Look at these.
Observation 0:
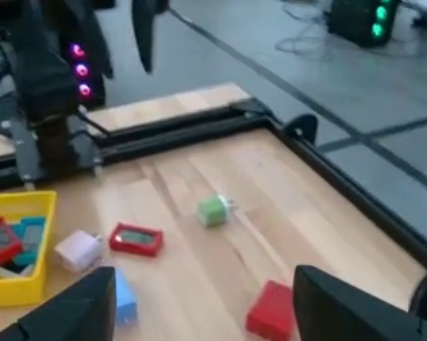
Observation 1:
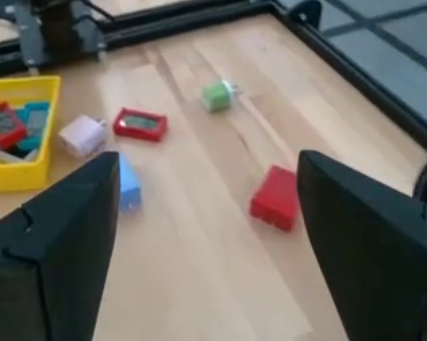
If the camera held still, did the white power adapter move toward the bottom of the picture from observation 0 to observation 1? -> no
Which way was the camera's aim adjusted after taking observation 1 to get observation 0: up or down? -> up
